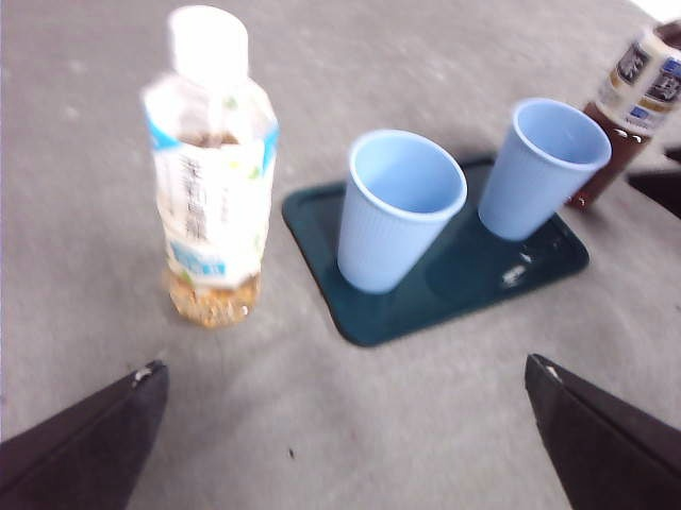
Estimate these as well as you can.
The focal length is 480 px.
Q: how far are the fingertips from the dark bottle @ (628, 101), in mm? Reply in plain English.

Estimated at 407 millimeters.

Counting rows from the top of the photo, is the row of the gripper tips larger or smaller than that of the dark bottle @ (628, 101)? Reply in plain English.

The row number is larger for the gripper tips.

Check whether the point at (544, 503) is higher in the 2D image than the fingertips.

No.

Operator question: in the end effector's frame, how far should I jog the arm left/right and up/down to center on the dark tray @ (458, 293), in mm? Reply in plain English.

To line the gripper up with the dark tray @ (458, 293) in its own frame, it should move 93 millimeters to the right and 105 millimeters down.

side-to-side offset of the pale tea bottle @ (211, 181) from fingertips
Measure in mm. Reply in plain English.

Something like 67 millimeters to the left.

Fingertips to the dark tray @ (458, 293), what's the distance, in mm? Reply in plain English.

Roughly 307 millimeters.

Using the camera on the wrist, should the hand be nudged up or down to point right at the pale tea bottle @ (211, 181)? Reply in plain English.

Up, in the image.

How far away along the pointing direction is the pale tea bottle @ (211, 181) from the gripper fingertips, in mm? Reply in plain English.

The pale tea bottle @ (211, 181) is 127 millimeters ahead.

